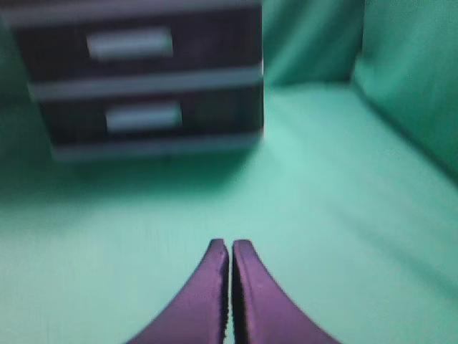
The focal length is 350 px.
How long do you think the white handle seen at (140, 43) is?
Roughly 11.3 cm.
